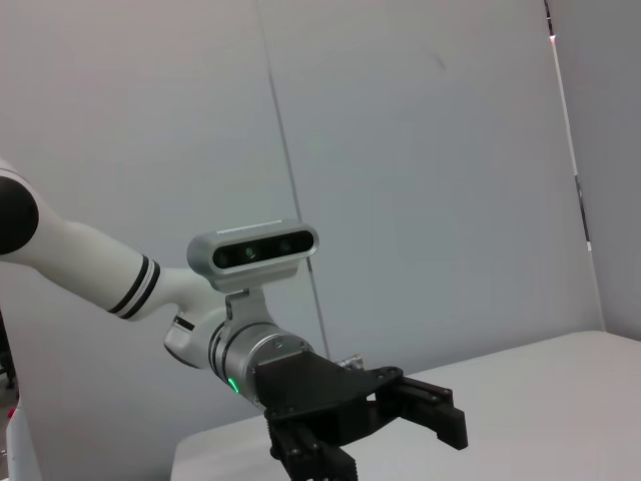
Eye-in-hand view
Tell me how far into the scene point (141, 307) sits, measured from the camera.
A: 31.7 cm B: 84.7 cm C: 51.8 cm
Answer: C
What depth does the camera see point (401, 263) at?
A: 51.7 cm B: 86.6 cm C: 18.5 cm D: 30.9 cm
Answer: B
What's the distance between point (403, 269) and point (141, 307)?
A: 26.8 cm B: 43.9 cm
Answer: B
